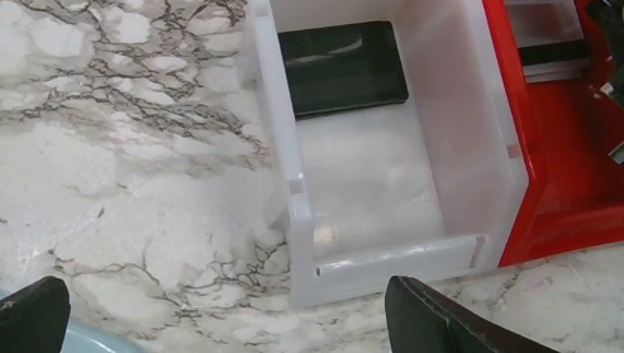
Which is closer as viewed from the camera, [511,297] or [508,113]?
[508,113]

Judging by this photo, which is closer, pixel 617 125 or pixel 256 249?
pixel 256 249

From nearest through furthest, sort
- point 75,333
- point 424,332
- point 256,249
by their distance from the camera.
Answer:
point 424,332 → point 75,333 → point 256,249

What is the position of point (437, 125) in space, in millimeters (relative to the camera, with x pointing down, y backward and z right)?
(-30, -341, 74)

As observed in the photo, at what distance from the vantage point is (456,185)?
1.078 ft

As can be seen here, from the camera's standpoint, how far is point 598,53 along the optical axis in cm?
38.0

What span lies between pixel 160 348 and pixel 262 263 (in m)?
0.08

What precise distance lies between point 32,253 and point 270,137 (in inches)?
5.97

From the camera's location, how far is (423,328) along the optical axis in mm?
121

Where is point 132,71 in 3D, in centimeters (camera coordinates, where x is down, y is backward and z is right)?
(-6.4, -33.2, -11.1)

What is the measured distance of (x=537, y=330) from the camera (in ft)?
1.14

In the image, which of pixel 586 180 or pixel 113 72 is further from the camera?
pixel 586 180

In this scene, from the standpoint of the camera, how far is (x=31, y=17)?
327 millimetres

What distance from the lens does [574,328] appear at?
0.35 meters

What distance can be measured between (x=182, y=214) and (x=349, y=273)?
0.342 ft

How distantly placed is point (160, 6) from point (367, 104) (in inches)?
5.67

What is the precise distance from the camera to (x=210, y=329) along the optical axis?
1.003 ft

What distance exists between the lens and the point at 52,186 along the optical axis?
306 mm

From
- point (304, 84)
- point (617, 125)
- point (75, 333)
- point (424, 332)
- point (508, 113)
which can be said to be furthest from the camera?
point (617, 125)

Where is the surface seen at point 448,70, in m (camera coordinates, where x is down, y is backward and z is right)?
(-0.059, -0.321, 0.075)

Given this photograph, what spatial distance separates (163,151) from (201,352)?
0.396 ft

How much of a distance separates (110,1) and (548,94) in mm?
291

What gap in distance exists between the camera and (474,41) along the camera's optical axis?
294 millimetres
